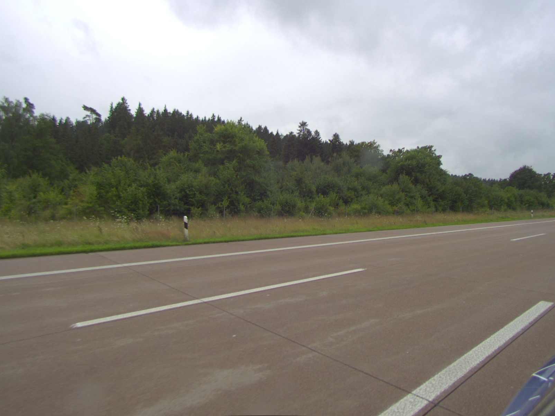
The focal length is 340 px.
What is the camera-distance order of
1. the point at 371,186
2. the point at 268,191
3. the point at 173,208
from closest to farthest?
1. the point at 173,208
2. the point at 268,191
3. the point at 371,186

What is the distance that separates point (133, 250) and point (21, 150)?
66.0m

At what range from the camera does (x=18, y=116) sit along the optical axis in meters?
59.9

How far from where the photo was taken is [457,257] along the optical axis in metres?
10.0

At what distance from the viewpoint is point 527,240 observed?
15408mm

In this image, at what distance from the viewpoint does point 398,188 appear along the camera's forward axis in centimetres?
5436

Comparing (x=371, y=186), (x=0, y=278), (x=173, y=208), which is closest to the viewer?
(x=0, y=278)

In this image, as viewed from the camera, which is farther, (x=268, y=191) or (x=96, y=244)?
(x=268, y=191)

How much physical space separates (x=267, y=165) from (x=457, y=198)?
4077cm

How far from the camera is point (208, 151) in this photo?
36081 mm

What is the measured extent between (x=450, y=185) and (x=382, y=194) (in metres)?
17.1

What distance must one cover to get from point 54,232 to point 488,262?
17.3 meters

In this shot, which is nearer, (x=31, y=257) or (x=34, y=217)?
(x=31, y=257)

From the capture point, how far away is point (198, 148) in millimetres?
41539

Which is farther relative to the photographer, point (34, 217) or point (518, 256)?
point (34, 217)

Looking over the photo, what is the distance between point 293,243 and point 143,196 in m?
15.7

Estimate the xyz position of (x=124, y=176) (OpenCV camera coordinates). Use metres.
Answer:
(-12.12, -2.44, 26.94)

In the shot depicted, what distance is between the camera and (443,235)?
17.2 metres

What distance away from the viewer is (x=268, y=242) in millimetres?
13172

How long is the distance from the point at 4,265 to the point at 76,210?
18.6 metres

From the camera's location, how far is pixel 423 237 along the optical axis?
16189mm

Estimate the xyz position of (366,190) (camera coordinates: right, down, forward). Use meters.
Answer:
(12.79, -2.36, 49.79)

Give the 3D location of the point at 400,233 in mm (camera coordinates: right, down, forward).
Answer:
(6392, 1284, 18106)
